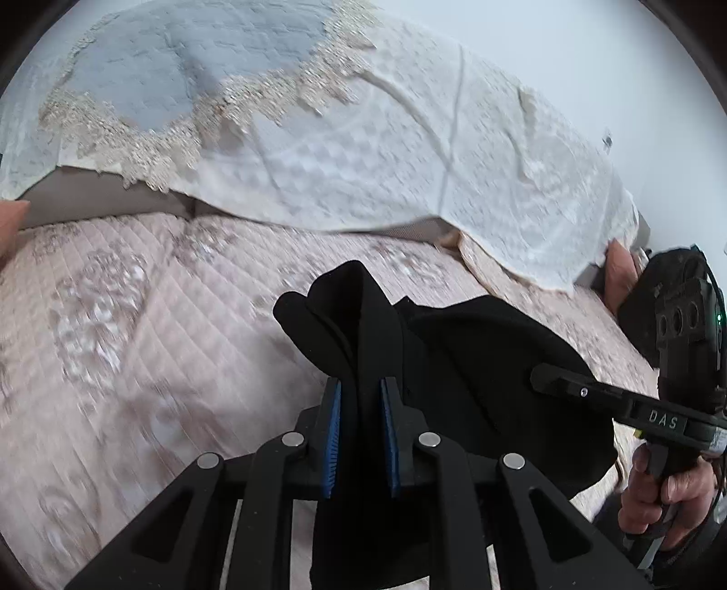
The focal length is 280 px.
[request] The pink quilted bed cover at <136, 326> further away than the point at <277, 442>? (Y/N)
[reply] Y
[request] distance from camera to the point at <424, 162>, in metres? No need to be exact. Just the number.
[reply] 0.48
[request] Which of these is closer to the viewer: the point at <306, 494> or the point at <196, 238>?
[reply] point at <306, 494>
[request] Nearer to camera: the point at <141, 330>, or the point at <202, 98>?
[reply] point at <141, 330>
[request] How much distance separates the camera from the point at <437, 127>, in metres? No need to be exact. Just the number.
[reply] 0.45
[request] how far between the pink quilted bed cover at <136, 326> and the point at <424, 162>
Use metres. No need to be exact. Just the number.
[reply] 0.54
